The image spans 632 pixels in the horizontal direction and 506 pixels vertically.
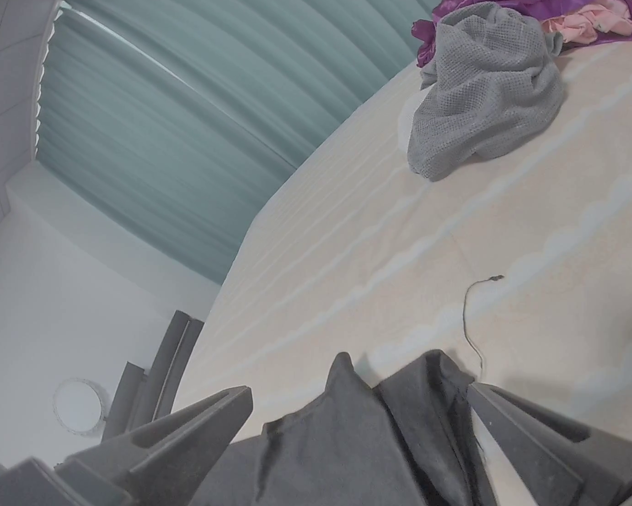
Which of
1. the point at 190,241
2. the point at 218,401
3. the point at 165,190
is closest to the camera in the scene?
the point at 218,401

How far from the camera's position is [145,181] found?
1.682 metres

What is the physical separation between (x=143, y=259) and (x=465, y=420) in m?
2.714

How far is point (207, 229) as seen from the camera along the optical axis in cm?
198.0

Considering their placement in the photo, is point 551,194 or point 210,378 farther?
point 210,378

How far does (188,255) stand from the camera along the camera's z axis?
2.243m

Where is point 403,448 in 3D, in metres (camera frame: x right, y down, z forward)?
(0.048, 0.115, 0.105)

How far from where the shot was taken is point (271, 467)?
180mm

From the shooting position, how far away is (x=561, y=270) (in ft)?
0.291

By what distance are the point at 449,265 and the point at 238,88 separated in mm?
1491

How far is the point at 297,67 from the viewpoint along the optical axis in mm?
1078

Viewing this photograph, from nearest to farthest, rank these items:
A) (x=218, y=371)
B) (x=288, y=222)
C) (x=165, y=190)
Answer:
(x=218, y=371)
(x=288, y=222)
(x=165, y=190)

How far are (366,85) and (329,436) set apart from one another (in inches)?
55.03

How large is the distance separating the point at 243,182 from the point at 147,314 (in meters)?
1.559

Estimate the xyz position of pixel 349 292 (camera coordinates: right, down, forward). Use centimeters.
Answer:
(3.5, 4.2, 24.7)

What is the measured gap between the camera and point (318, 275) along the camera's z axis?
328 mm

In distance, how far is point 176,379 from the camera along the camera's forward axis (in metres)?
1.768

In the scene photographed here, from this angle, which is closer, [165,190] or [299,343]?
[299,343]

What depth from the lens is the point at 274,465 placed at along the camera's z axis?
179mm

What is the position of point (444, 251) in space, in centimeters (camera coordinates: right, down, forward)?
(10.3, -0.3, 17.2)

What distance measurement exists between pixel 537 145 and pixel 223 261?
2.391m

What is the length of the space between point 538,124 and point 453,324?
0.635 feet

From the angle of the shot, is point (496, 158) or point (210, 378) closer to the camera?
point (496, 158)
